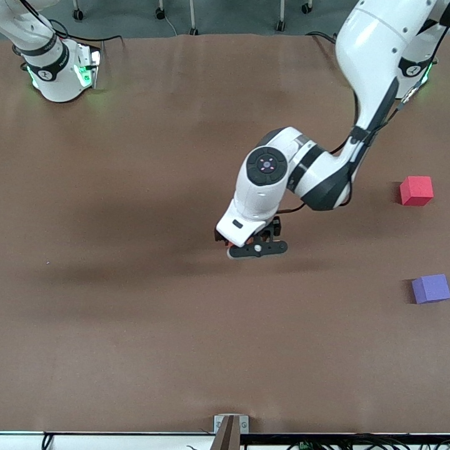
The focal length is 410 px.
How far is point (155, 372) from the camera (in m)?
1.011
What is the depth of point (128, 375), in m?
1.008
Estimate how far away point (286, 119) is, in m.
1.253
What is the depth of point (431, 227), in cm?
112.6
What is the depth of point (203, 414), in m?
0.969
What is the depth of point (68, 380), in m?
1.004
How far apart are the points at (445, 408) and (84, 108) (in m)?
1.280
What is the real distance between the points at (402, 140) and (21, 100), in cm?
117.2
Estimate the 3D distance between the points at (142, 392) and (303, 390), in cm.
38.7
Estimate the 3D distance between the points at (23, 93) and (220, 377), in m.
1.050
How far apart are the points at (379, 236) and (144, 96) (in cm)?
82.3
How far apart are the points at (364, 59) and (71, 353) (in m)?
0.921
